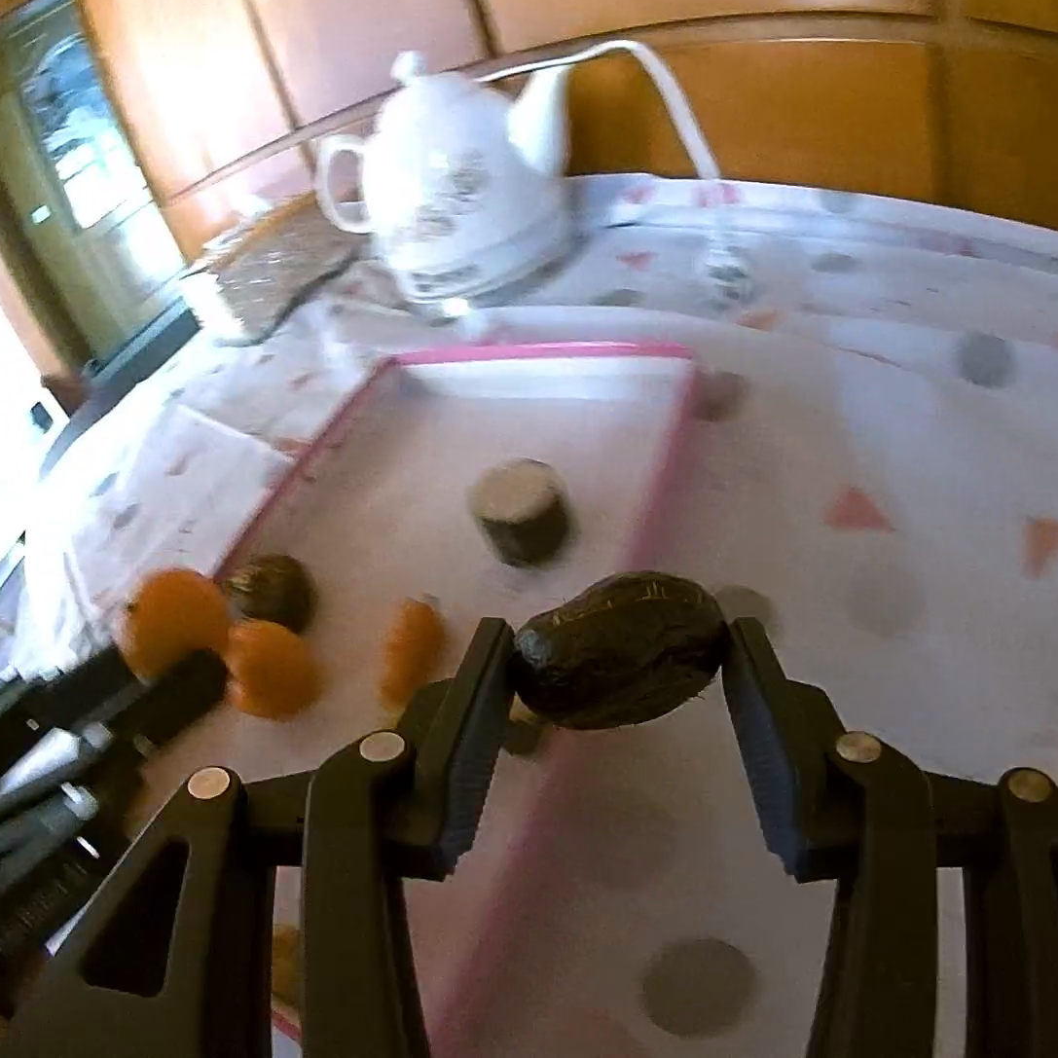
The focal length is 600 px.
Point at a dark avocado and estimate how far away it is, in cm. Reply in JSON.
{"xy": [633, 646], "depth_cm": 10.6}
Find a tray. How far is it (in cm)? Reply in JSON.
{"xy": [374, 501], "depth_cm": 27.9}
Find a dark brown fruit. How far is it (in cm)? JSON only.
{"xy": [276, 590], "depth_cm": 22.0}
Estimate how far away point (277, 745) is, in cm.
19.0
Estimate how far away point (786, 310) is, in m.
0.317
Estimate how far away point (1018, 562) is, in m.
0.186
